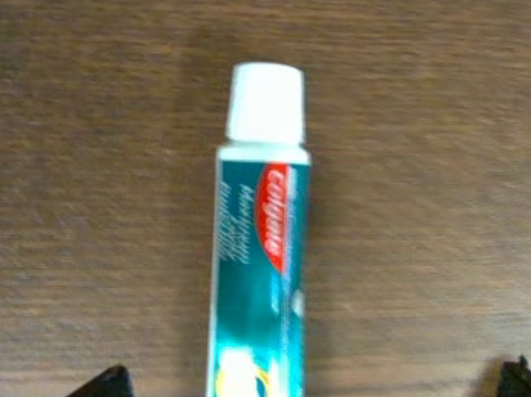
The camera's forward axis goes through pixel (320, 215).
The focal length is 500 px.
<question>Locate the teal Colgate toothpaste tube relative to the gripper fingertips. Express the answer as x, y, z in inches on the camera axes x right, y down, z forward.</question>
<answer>[-0.6, 0.3, 0.9]</answer>
